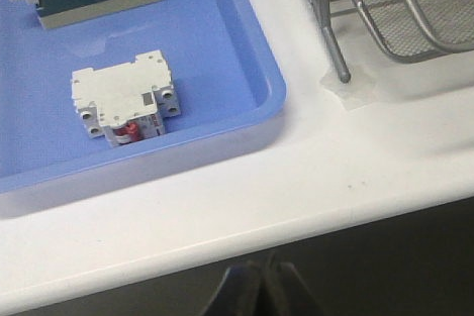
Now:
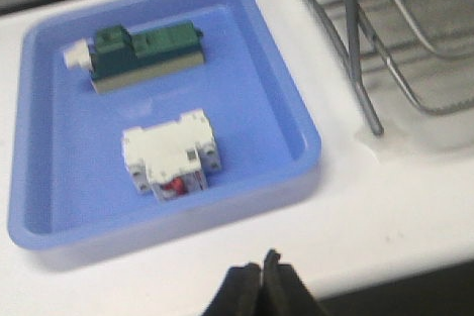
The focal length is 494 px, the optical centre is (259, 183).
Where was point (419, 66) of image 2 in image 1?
[391, 10]
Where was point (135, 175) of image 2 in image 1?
[86, 118]
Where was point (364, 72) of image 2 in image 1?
[333, 14]
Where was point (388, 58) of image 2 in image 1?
[359, 1]
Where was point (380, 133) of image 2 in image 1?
[347, 79]
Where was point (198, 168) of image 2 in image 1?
[155, 112]
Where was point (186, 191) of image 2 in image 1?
[141, 136]
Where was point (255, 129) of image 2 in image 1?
[216, 72]
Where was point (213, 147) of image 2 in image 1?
[171, 91]
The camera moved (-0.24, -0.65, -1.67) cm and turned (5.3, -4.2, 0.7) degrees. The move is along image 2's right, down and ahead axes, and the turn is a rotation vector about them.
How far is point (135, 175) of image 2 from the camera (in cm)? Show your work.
Same point in image 1: (86, 118)
Lens distortion: small
Corrected for the turn = (86, 118) rotated by (-5.3, 4.2, -0.7) degrees = (126, 167)
Parallax in x = 126 - 135 = -9 px, too small to triangulate
Depth by eye ≈ 41.0 cm
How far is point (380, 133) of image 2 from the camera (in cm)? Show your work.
Same point in image 1: (347, 79)
Lens distortion: small
Corrected for the turn = (347, 79) rotated by (-5.3, 4.2, -0.7) degrees = (382, 123)
Parallax in y = 123 - 133 = -10 px
Pixels from centre = 123 - 183 = -60 px
Depth = (focal length * move down - pixels from centre * move ahead) / parallax = (494 * (-0.65) - (-60) * (-1.67)) / (-10) = (-321.1 - 100.2) / (-10) = -421.3 / (-10) = 42.1 cm
